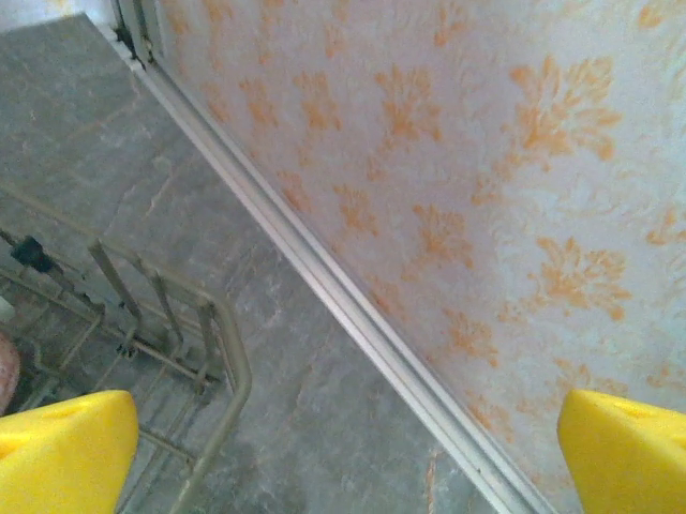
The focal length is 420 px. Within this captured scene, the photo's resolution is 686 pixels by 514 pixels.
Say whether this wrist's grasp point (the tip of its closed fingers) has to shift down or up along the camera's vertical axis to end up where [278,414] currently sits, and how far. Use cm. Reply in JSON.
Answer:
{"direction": "down", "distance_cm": 8.5}

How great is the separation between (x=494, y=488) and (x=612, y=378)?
175 millimetres

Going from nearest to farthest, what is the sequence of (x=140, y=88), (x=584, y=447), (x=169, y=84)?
(x=584, y=447)
(x=140, y=88)
(x=169, y=84)

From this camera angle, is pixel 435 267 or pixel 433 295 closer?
pixel 435 267

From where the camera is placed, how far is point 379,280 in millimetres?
392

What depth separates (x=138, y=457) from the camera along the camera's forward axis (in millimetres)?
279

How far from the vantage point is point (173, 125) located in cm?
40.2

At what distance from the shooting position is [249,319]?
0.34 metres

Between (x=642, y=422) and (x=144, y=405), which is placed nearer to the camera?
(x=642, y=422)

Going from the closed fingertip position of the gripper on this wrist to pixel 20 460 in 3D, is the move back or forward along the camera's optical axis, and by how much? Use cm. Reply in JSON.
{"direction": "back", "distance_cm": 3.0}

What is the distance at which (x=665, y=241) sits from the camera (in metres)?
0.19

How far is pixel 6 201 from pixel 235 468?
0.903 ft

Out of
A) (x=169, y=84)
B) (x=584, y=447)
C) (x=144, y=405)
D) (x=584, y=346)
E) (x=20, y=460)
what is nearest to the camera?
(x=20, y=460)

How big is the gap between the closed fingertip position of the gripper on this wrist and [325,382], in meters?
0.25

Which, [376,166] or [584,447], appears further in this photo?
[376,166]

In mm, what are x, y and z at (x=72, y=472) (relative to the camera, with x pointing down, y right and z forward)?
(39, -49, 74)

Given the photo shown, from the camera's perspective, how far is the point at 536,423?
0.33 metres

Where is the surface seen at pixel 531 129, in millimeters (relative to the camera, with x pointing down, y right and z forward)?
(-62, 92, 208)

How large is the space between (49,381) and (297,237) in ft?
0.76

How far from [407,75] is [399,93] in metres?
0.01

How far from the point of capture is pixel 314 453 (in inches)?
12.06

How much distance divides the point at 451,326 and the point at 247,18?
0.30 m

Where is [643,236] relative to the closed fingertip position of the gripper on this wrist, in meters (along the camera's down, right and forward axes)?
(-0.043, 0.138, 0.101)

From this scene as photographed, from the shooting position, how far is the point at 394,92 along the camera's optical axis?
10.29 inches

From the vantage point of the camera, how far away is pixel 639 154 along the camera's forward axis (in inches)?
7.01

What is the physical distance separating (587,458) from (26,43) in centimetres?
53.7

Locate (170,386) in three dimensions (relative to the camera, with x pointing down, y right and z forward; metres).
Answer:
(0.096, -0.128, 0.303)
